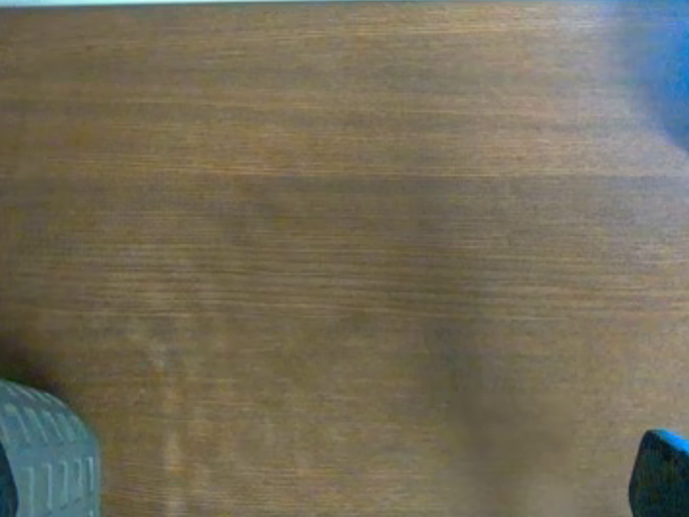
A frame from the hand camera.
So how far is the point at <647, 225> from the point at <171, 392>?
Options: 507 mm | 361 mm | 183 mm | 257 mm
361 mm
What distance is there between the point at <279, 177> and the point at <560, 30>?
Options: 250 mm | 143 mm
250 mm
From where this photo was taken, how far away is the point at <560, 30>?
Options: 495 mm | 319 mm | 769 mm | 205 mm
495 mm
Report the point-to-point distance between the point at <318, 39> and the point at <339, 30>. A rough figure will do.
19 mm
